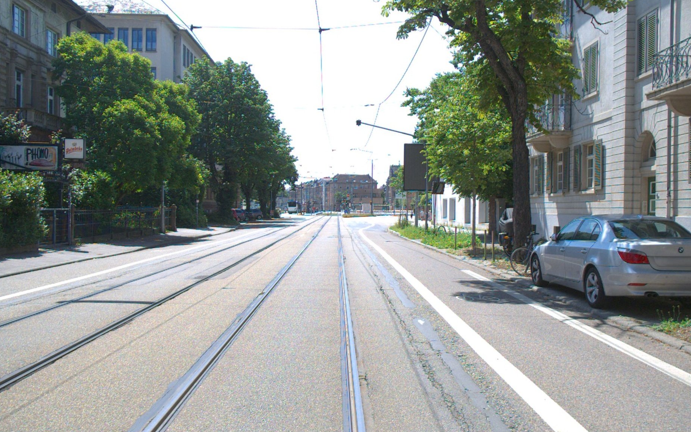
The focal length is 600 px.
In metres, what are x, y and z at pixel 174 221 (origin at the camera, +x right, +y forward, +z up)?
(-11.44, 40.47, -0.32)

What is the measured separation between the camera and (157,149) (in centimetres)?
3073

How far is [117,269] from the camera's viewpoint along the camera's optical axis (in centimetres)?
1625

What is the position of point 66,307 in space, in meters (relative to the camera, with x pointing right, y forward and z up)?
(-4.48, 9.73, -1.40)

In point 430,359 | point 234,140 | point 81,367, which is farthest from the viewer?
point 234,140

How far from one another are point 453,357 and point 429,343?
0.68 metres

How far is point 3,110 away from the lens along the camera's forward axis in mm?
29412

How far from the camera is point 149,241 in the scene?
30.2 metres

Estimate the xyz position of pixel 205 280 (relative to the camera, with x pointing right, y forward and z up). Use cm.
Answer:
(-309, 1342, -137)

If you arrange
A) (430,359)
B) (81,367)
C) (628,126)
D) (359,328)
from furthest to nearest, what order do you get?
(628,126) > (359,328) > (430,359) > (81,367)

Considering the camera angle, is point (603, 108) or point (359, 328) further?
point (603, 108)

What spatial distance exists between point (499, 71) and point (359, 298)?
27.1 ft

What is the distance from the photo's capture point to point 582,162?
73.8ft

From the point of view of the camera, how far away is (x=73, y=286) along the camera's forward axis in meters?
12.6

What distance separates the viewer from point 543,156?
2676cm

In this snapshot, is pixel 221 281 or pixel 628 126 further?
pixel 628 126

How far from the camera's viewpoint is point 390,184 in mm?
48204

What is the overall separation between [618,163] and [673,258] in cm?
1155

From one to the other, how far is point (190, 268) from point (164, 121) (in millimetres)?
16951

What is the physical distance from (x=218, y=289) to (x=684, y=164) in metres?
12.8

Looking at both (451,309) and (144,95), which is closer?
(451,309)

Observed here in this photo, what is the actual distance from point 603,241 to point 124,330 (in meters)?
7.47

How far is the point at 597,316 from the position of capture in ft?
31.0
